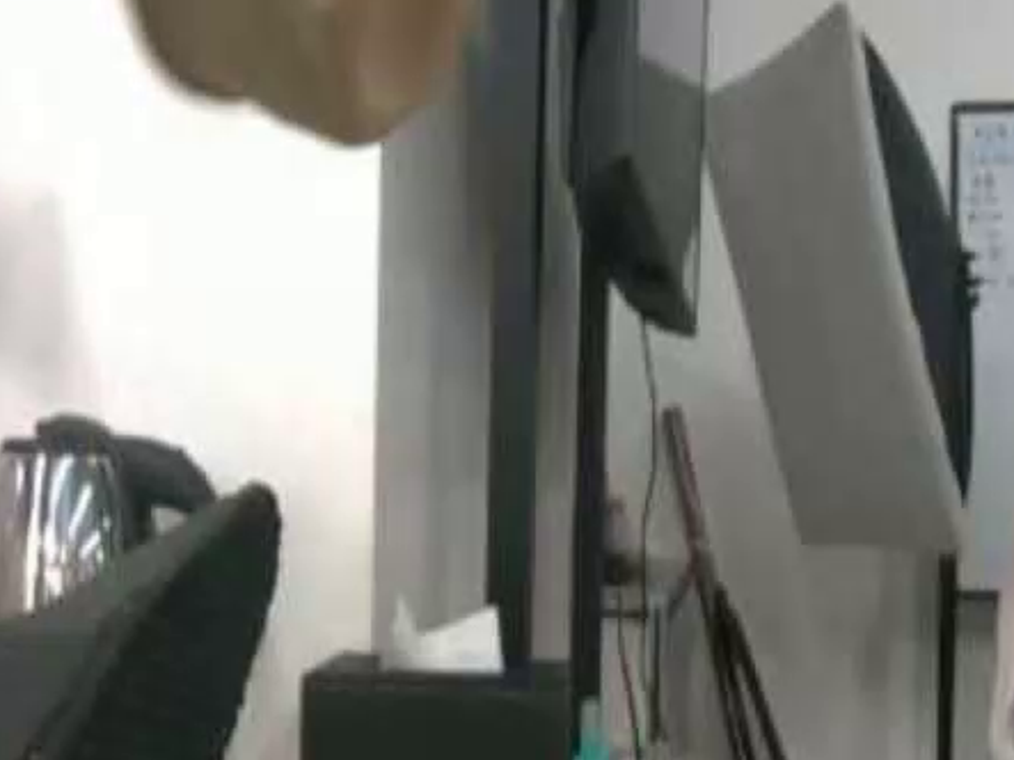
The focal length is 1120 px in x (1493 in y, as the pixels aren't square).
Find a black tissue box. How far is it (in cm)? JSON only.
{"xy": [413, 751], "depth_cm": 84.7}
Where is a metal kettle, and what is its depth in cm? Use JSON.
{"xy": [69, 495], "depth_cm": 85.6}
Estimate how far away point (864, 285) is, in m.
1.86
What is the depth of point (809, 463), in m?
2.17
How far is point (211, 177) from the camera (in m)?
0.97
